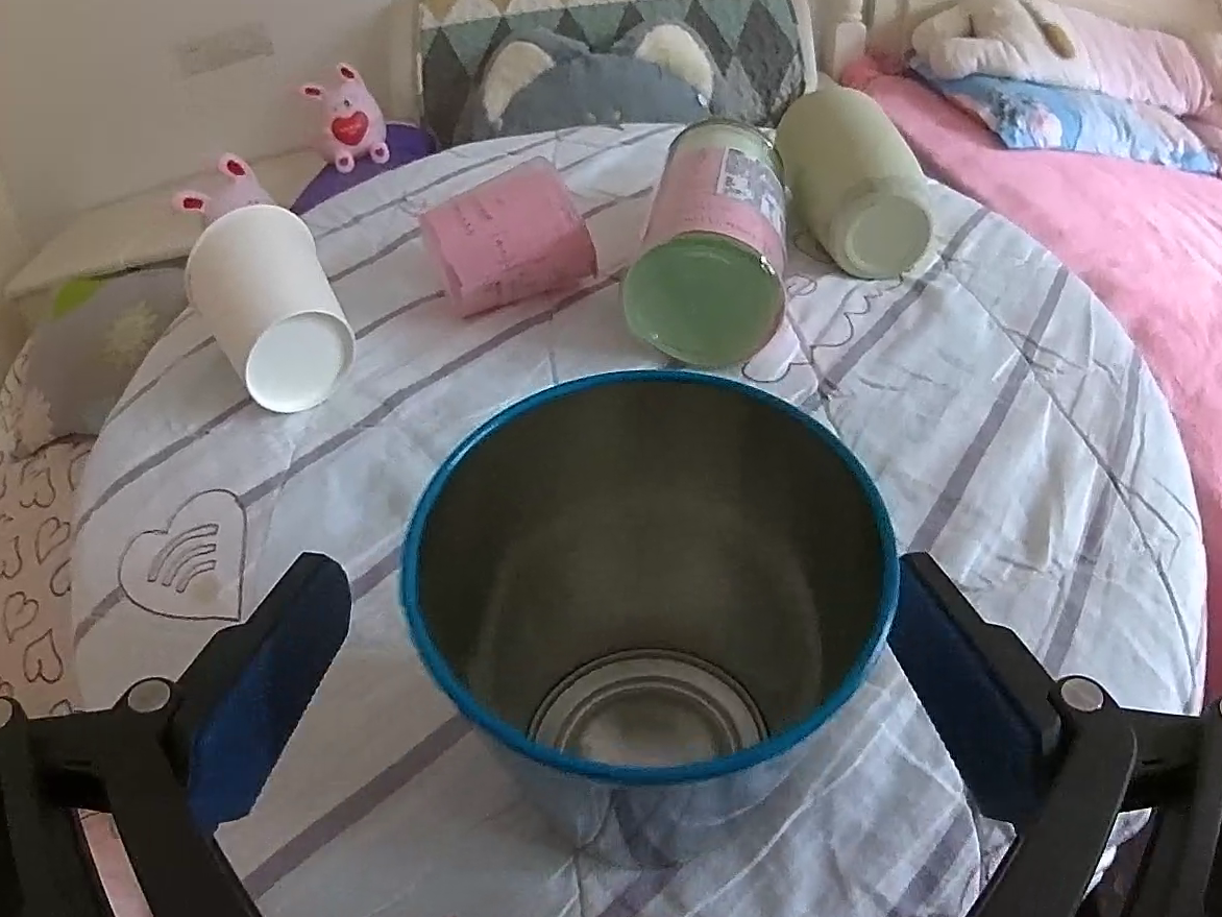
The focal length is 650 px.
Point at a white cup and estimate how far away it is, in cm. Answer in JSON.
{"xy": [257, 283], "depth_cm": 24.4}
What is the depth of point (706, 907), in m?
0.12
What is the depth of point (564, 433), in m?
0.10
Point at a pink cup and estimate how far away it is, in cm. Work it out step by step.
Pixel: (511, 240)
Edges: (441, 276), (576, 210)
Span in pixels = sqrt((576 - 441)**2 + (276 - 210)**2) = 150 px
Real span ~ 6.7 cm
Depth = focal length * real span / span in pixels = 650 * 6.7 / 150 = 29.0 cm
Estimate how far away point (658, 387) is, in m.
0.10
